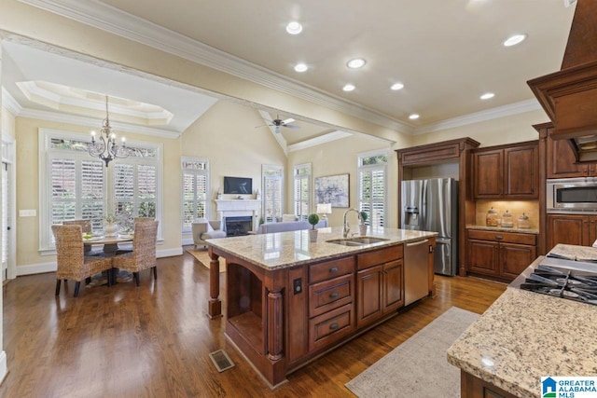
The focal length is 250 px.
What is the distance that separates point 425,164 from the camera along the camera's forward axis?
532 centimetres

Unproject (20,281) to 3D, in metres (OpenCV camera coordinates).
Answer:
(-4.60, 1.38, 4.17)

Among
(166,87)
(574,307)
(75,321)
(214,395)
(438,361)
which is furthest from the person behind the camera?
(166,87)

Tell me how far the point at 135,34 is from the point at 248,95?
1.20m

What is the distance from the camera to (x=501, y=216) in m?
4.66

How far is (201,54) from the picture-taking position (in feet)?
8.85

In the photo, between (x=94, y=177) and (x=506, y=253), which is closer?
(x=506, y=253)

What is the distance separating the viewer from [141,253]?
159 inches

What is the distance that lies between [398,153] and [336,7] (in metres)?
3.81

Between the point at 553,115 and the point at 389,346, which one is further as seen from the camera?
the point at 389,346

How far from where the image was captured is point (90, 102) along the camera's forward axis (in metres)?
5.07

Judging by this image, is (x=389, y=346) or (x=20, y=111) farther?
(x=20, y=111)

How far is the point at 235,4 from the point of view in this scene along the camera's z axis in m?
2.12

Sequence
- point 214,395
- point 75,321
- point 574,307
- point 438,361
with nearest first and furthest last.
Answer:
point 574,307
point 214,395
point 438,361
point 75,321

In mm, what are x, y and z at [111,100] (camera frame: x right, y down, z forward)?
(-3803, -2010, 5117)

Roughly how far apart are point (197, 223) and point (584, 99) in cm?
697

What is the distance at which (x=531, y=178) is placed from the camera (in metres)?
4.03

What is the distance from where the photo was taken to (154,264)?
4.30 metres

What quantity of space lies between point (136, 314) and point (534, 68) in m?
5.75

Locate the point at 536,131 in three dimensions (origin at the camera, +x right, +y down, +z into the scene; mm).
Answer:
(3917, -1104, 4137)

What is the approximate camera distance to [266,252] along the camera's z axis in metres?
2.23

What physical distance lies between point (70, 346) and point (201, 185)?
577 centimetres

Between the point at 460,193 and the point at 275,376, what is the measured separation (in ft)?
14.3
